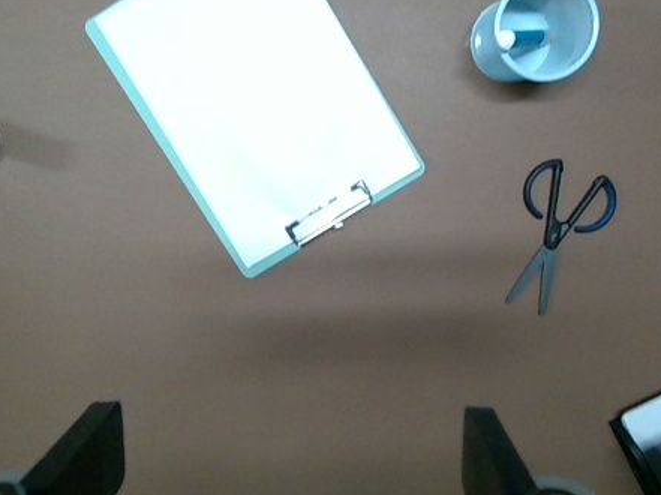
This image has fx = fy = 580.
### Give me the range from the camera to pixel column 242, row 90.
58.2 centimetres, roughly.

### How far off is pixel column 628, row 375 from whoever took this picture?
About 63.3 centimetres from the camera.

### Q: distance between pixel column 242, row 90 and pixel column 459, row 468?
Approximately 47.2 centimetres.

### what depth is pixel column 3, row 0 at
The camera is 56.9 centimetres from pixel column 3, row 0.

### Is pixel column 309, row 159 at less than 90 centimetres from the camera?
Yep.

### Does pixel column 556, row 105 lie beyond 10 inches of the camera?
Yep.

